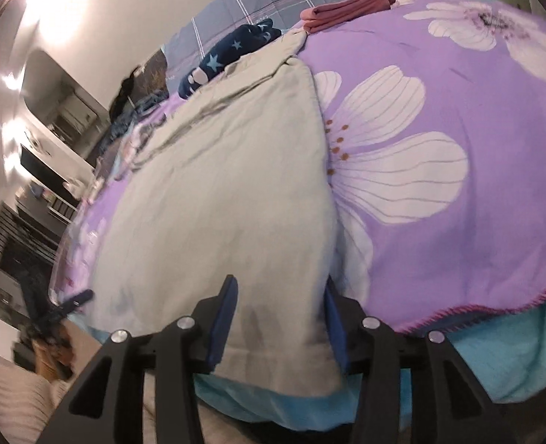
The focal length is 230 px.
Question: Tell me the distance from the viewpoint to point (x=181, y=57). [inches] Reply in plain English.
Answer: 39.3in.

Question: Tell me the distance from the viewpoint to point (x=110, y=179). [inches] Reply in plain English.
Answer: 32.1in.

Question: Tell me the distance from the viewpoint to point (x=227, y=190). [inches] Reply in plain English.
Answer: 7.8in.

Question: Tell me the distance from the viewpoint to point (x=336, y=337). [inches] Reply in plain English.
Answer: 3.2in.

